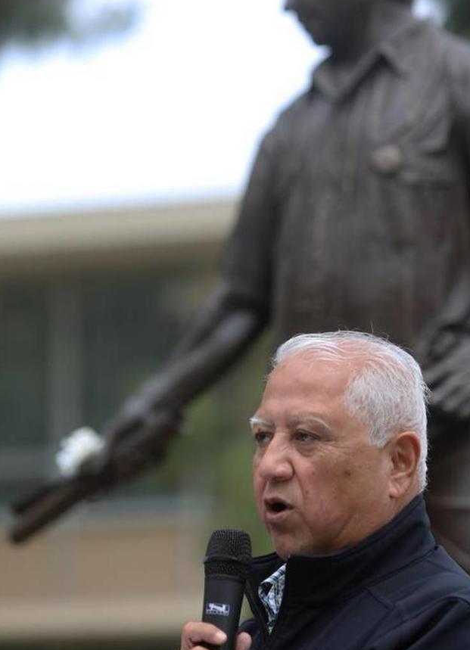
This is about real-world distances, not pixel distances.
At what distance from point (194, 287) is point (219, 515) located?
416 centimetres

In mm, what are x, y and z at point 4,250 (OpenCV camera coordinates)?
(-2630, -853, 39797)

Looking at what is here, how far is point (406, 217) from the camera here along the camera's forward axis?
29.0 ft

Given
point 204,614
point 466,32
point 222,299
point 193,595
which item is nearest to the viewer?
point 204,614

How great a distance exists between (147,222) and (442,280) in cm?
2962

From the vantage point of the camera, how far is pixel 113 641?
4037 centimetres

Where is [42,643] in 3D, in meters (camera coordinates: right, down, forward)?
(-2.27, 3.76, 41.16)

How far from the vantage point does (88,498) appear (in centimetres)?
989

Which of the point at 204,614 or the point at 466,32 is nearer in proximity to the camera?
the point at 204,614

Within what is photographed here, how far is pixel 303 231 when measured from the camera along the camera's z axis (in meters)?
9.07

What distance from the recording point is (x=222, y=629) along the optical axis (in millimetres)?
5274

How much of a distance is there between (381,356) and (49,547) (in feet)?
117

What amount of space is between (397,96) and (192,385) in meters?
1.20

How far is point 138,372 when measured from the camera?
40843mm

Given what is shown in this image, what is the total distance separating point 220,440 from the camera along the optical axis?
2344cm

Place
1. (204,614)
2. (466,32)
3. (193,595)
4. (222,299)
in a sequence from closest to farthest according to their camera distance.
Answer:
(204,614), (222,299), (466,32), (193,595)

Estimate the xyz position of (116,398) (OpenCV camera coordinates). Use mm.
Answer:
(-1364, 848, 40327)

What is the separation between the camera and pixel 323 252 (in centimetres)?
893

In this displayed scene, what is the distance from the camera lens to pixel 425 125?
29.4ft

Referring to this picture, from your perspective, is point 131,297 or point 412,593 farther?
point 131,297

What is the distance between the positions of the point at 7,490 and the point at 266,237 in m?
32.8

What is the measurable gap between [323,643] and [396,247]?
11.5 feet
